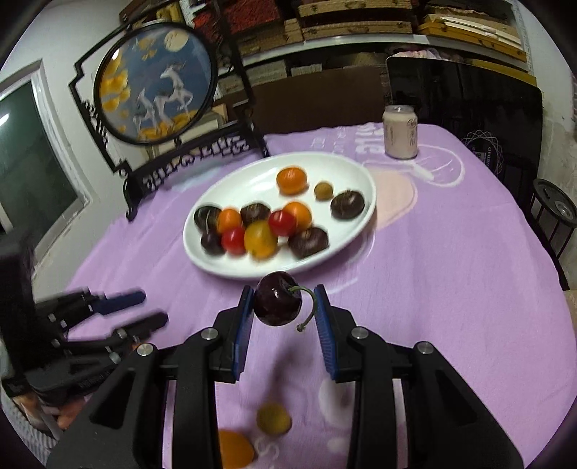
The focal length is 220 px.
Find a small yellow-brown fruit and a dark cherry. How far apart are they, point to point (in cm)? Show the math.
Small yellow-brown fruit: at (273, 419), depth ≈ 11.6 cm
Dark cherry: at (278, 305), depth ≈ 11.0 cm
Offset in the image plane ≈ 9.2 cm
Depth offset = 11.6 - 11.0 = 0.6 cm
Distance = √(offset in the image plane² + depth offset²) = √(9.2² + 0.6²) = 9.2 cm
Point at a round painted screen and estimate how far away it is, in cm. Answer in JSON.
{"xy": [155, 83], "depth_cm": 33.5}
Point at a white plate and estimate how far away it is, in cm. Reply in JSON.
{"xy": [252, 180], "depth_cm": 36.9}
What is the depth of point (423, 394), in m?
0.043
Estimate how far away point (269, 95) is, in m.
0.975
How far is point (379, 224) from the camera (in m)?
0.241
